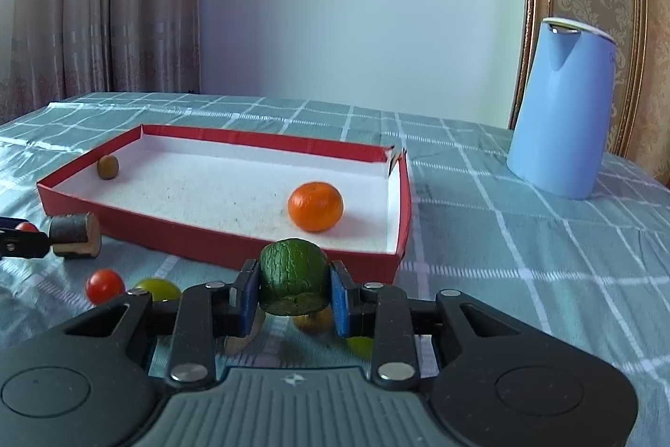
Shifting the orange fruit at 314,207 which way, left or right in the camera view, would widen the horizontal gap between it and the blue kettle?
left
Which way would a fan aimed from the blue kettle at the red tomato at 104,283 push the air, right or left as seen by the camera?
left
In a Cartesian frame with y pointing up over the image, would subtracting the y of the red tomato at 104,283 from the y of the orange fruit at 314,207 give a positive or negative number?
positive
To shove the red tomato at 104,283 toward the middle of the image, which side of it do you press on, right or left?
left
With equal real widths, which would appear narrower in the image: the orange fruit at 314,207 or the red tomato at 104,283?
the orange fruit
